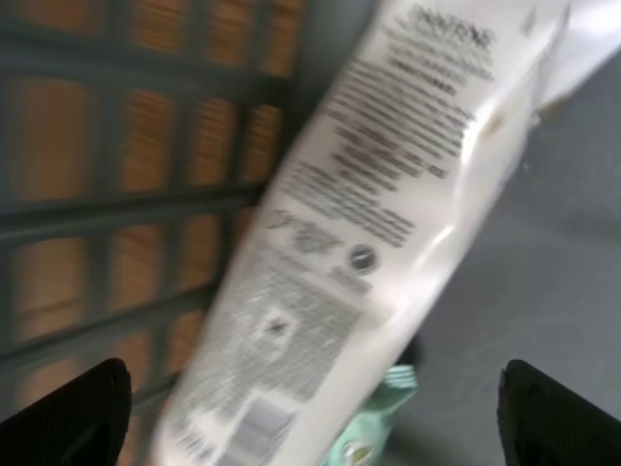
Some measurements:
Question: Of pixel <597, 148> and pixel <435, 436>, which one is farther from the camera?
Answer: My answer is pixel <435, 436>.

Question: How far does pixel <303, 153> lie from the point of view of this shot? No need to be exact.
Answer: 0.12 m or so.

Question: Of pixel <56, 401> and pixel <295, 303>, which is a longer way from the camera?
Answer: Pixel <295, 303> sits farther back.

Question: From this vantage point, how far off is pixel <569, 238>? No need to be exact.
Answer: The depth is 0.13 m.

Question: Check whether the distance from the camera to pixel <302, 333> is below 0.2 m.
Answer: yes

